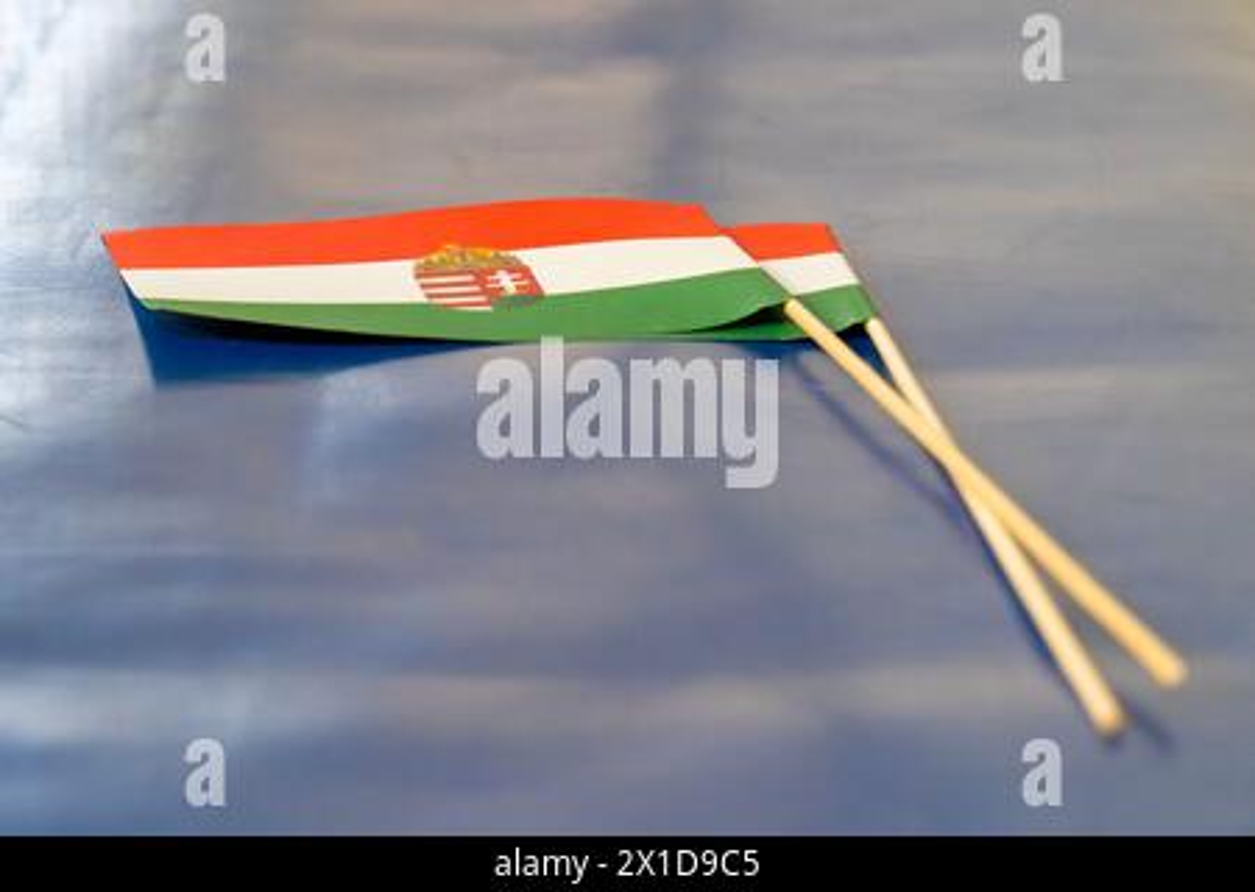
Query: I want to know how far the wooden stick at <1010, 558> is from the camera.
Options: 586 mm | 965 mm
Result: 586 mm
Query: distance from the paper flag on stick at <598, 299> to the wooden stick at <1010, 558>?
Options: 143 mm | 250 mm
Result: 143 mm
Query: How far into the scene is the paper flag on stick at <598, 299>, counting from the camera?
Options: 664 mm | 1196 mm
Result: 664 mm
